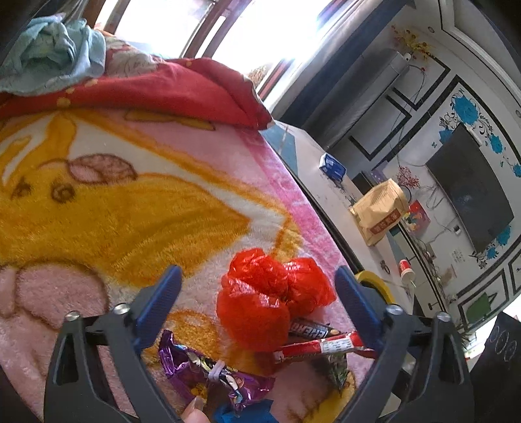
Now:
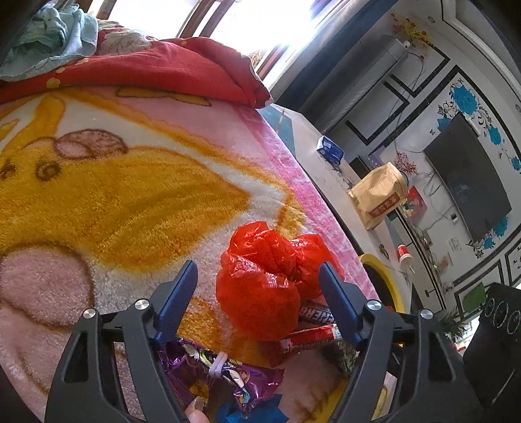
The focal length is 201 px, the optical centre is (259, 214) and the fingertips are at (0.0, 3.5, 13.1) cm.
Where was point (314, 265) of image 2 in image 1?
[306, 286]
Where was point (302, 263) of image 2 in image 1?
[294, 285]
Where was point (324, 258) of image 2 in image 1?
[316, 280]
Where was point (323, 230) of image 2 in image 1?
[320, 251]
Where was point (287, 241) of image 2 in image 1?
[280, 265]
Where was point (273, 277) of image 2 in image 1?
[265, 298]
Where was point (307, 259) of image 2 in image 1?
[298, 282]
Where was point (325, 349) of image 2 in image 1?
[315, 361]
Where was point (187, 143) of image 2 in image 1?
[192, 170]
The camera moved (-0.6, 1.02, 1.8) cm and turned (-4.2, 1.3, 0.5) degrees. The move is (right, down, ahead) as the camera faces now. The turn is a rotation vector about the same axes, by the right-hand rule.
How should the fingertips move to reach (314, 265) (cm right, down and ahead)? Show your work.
Same point in image 1: (306, 286)
Lens distortion: small
Without the rotation = (306, 286) rotated by (4.2, -1.3, -0.5) degrees = (301, 269)
Shift in x = 301 - 314 = -13 px
Pixels from centre = 301 - 259 = 42 px
Depth = (focal length * move right - pixels from centre * move ahead) / shift = (201 * (-0.6) - 42 * 1.8) / (-13) = (-120.6 - 75.6) / (-13) = -196.2 / (-13) = 15.1 cm
Right of the camera ~ 4.4 cm
Down from the camera ~ 4.1 cm
Offset = (right, down, depth) - fingertips = (4.4, 4.1, 15.1) - (0.0, 3.5, 13.1) = (4.4, 0.6, 2.0) cm
Is that point where the fingertips would close? no
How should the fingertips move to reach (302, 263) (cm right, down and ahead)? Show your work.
Same point in image 1: (294, 285)
Lens distortion: too large to triangulate
Estimated depth ~ 13.8 cm
Right of the camera ~ 3.1 cm
Down from the camera ~ 3.5 cm
Offset = (right, down, depth) - fingertips = (3.1, 3.5, 13.8) - (0.0, 3.5, 13.1) = (3.1, 0.0, 0.7) cm
Is that point where the fingertips would close? maybe
